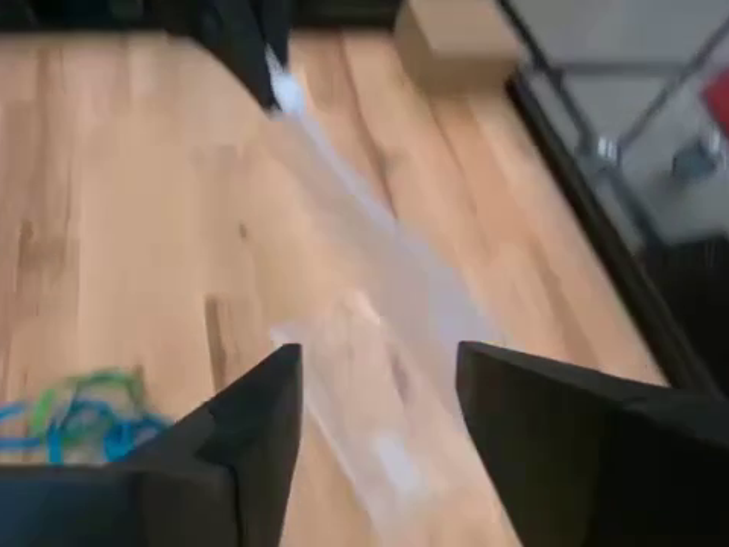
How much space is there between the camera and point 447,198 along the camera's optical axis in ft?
1.563

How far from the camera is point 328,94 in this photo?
20.46 inches

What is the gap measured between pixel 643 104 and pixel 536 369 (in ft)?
7.286

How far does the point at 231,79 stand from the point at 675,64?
228.4cm

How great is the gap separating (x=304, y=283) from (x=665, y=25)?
8.655ft

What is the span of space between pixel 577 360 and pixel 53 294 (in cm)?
41.4

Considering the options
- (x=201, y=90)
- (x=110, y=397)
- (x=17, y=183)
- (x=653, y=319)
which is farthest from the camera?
(x=201, y=90)

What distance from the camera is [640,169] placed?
1675 millimetres

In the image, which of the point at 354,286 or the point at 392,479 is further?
the point at 354,286

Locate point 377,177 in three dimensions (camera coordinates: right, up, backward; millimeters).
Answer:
(11, 92, -472)

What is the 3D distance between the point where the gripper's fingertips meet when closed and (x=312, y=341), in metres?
0.269

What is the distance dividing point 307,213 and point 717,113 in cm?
123.8

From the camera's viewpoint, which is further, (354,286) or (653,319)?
(653,319)

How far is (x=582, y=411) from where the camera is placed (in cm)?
6.8

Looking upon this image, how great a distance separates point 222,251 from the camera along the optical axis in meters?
0.397

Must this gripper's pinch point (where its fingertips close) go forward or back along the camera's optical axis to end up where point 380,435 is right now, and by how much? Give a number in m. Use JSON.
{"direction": "forward", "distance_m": 0.238}

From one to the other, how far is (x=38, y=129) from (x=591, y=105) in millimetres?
1904

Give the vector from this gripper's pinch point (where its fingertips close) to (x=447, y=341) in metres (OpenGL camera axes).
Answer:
(0.062, -0.035, -0.288)

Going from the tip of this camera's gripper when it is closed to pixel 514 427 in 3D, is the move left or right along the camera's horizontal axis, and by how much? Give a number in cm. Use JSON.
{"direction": "right", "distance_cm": 2.0}

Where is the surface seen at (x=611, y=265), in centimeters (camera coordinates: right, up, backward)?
(22.7, 0.8, -46.8)

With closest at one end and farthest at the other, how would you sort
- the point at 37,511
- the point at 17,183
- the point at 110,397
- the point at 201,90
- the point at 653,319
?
1. the point at 37,511
2. the point at 110,397
3. the point at 17,183
4. the point at 653,319
5. the point at 201,90

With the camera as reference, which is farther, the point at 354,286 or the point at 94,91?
the point at 94,91

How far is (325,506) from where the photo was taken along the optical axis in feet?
1.038

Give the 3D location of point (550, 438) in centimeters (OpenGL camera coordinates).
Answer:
(2.6, -2.3, -7.1)

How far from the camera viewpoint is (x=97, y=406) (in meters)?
0.316

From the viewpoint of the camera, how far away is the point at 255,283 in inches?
15.28

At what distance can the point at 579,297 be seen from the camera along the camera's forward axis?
449mm
